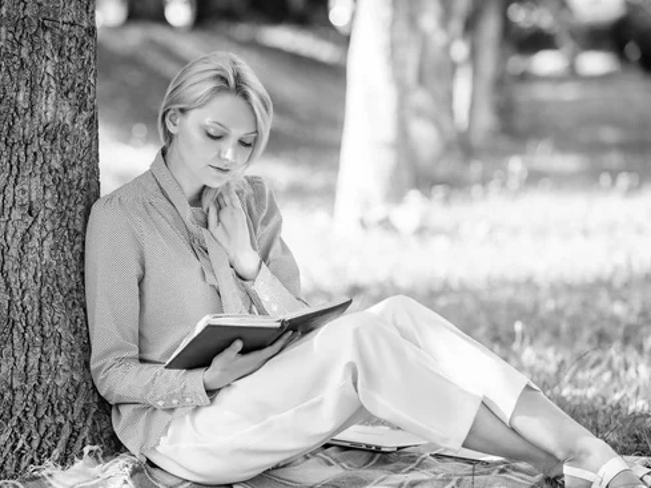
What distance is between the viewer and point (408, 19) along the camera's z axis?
1795 cm

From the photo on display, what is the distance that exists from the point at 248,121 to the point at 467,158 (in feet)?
61.7

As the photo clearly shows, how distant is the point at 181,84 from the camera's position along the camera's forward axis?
20.9ft

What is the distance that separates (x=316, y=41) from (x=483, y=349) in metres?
42.0

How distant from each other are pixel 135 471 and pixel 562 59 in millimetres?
51343

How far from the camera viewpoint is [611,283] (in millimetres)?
12070

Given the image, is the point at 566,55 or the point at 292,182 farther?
the point at 566,55

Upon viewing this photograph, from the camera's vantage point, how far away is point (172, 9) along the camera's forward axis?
137ft

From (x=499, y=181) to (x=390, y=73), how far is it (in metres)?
4.45

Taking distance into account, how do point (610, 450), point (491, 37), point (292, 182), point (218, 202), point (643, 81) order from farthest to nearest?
1. point (643, 81)
2. point (491, 37)
3. point (292, 182)
4. point (218, 202)
5. point (610, 450)

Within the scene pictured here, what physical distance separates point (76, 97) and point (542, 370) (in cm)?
343

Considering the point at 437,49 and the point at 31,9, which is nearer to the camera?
the point at 31,9

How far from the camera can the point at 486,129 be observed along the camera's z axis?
30.3 metres

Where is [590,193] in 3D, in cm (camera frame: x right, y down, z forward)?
(273, -52, 1948)

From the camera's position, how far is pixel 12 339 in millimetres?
6070

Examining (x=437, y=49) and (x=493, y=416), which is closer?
(x=493, y=416)

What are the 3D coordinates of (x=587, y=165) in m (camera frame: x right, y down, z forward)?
(3.52, -1.05, 25.31)

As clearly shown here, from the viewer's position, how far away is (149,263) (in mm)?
6223

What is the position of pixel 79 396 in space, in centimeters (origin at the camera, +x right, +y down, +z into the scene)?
(-83, 52, 634)

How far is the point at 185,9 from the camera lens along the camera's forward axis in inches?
1601

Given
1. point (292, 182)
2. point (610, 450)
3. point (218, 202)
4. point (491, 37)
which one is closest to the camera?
point (610, 450)

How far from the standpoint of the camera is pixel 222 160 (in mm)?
6359

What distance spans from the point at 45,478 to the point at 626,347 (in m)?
4.71
